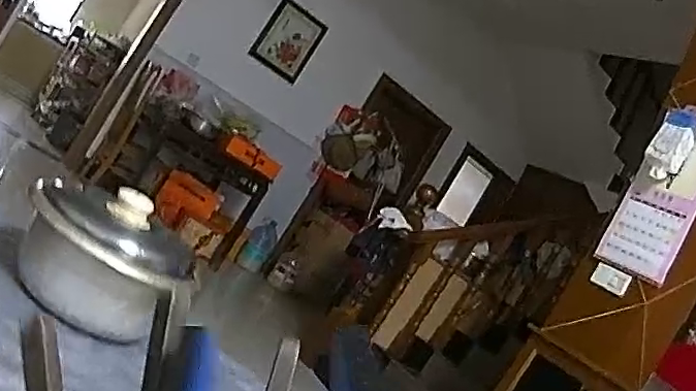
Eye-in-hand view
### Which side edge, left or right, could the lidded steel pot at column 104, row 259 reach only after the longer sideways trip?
right

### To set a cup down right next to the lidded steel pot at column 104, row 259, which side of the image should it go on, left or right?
left

